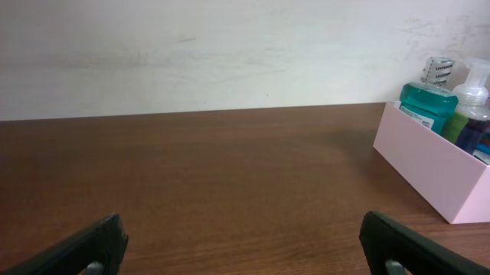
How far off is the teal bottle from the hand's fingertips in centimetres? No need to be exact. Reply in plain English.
The distance separating the teal bottle from the fingertips is 38 centimeters.
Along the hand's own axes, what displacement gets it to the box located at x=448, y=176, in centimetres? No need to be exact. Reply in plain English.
In gripper coordinates, the offset from the fingertips to the box located at x=448, y=176 is 26 centimeters right, 11 centimeters down and 19 centimeters forward.
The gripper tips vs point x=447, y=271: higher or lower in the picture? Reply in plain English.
In the picture, the gripper tips appear higher than point x=447, y=271.
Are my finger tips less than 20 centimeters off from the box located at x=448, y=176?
nope
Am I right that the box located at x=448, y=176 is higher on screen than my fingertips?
Yep.
